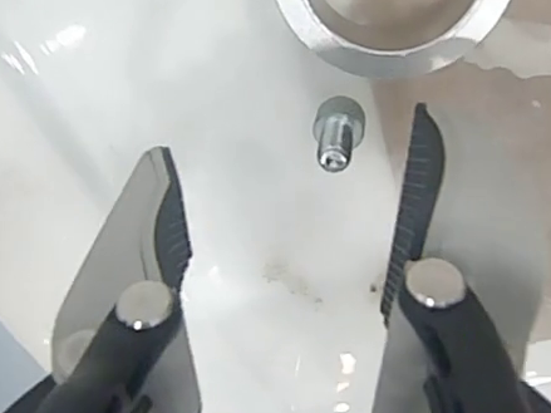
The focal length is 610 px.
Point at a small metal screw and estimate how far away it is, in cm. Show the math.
Position in the image: (340, 123)
Edges: (320, 165), (352, 99)
Apparent span = sqrt((352 - 320)^2 + (165 - 99)^2) = 73 px
True span: about 1.8 cm
Depth = focal length * true span / apparent span = 610 * 1.8 / 73 = 15.0 cm
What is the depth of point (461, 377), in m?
0.077
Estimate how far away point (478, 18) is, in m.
0.129
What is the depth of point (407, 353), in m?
0.085
